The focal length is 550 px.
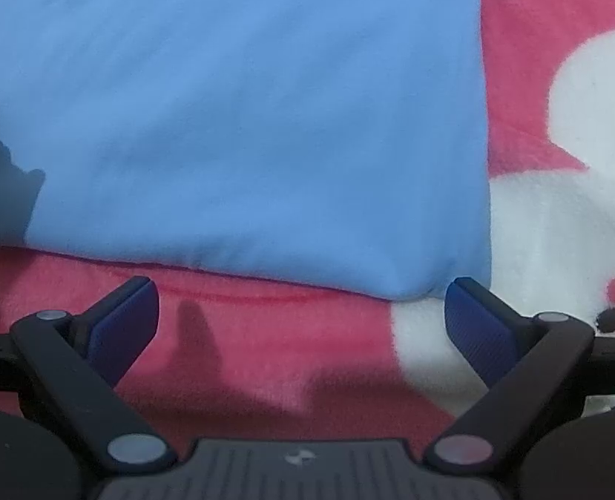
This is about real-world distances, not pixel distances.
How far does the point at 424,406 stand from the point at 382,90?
95mm

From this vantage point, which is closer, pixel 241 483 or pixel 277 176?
pixel 241 483

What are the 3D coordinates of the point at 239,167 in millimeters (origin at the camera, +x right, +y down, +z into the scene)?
(-20, -24, 162)

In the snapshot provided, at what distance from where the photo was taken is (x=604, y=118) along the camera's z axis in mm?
160

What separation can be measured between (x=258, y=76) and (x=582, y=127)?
0.11 metres

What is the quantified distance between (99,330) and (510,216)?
119 mm

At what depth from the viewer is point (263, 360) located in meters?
0.16

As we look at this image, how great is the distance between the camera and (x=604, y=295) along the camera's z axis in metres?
0.15

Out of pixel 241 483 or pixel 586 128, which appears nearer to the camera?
pixel 241 483

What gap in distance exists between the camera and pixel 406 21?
15.8 cm

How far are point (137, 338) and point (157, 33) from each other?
0.10m

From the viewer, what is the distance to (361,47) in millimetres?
159

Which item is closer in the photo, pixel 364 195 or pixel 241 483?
pixel 241 483

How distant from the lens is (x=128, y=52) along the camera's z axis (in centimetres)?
16.8

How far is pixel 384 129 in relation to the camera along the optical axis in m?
0.16

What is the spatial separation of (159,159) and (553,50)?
13.5 centimetres

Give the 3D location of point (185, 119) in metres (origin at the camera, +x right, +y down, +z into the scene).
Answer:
(-0.038, -0.040, 0.164)

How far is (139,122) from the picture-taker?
166mm

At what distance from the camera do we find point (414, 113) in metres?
0.16

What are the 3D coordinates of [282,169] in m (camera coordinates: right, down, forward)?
(-0.007, -0.024, 0.161)
